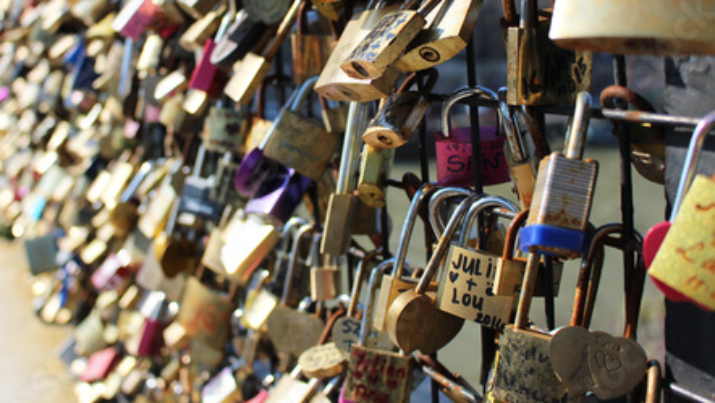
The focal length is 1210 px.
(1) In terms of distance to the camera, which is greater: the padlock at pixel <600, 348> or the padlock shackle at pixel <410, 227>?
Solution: padlock shackle
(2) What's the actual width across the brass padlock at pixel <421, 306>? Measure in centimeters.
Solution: 3.3
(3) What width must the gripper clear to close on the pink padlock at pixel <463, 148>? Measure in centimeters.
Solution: 3.6
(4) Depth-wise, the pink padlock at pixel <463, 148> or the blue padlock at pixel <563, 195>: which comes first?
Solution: blue padlock
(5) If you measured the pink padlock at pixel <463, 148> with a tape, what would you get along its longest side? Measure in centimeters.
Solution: 5.0
